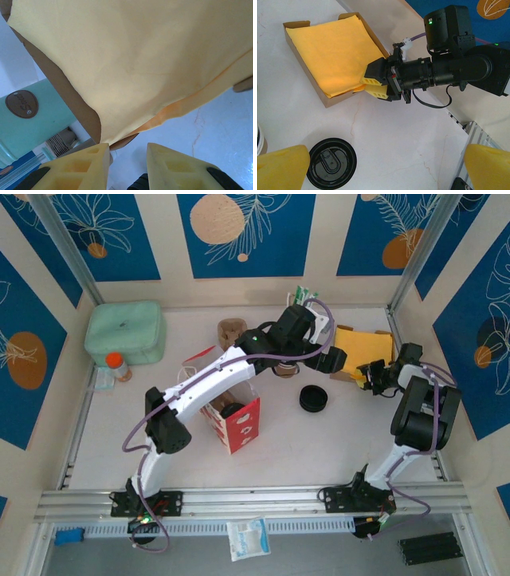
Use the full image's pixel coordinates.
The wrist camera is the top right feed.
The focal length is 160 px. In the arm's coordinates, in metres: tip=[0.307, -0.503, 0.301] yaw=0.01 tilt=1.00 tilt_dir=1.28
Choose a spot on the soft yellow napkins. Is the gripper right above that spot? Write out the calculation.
Soft yellow napkins: pixel (331, 51)
Spot straight below the gripper: (332, 169)
Offset right in the image ≈ -0.041 m
Offset up in the image ≈ 0.263 m
Image right, in the arm's axes = (cos(yaw), sin(yaw)) = (cos(0.01), sin(0.01)) = (1.000, 0.010)
Image up, in the arm's axes = (-sin(yaw), cos(yaw)) = (-0.010, 1.000)
Move = offset right * image right + offset up * image up = -0.041 * (1.000, 0.010) + 0.263 * (-0.010, 1.000) = (-0.044, 0.263) m
Goal = tip + move = (0.307, -0.503) + (-0.044, 0.263) = (0.263, -0.240) m
Length of the move = sqrt((-0.044)^2 + 0.263^2) = 0.267 m
Lined up (within 0.02 m)? 0.267 >= 0.02, so no
